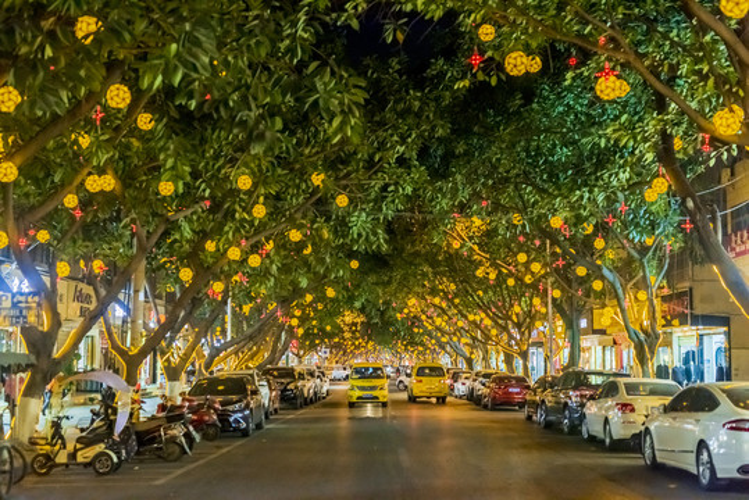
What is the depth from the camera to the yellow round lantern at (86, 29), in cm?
947.7
